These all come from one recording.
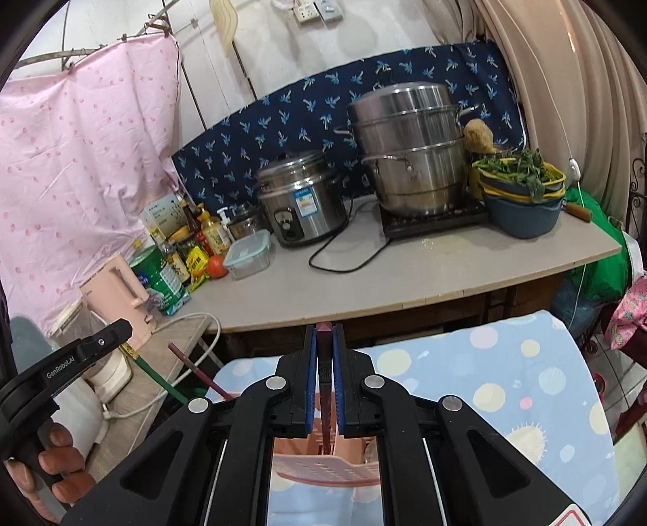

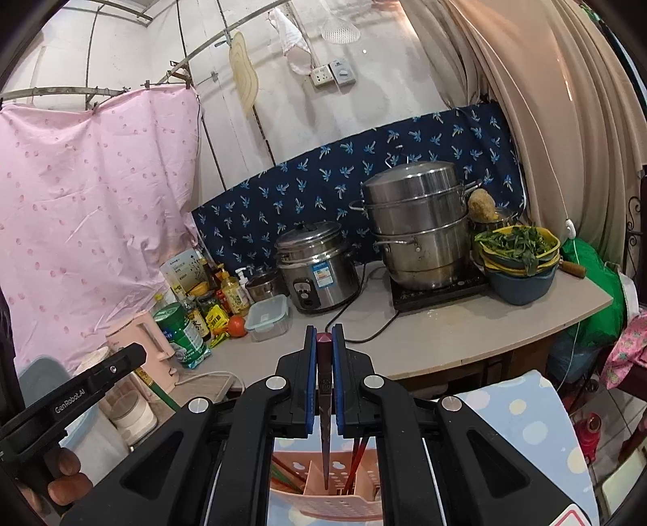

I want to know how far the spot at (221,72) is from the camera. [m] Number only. 0.869
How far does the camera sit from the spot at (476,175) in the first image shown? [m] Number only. 0.561
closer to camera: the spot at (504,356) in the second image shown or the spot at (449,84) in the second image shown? spot at (504,356) in the second image shown
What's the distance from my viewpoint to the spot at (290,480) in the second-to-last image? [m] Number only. 0.248
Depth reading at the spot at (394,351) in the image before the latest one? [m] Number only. 0.385
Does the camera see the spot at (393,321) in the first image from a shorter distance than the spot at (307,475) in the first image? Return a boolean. False
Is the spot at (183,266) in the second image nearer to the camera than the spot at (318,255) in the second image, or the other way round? spot at (318,255) in the second image
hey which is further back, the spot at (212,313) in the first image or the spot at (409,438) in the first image spot at (212,313) in the first image
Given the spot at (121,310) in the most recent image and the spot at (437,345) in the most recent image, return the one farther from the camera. spot at (121,310) in the most recent image
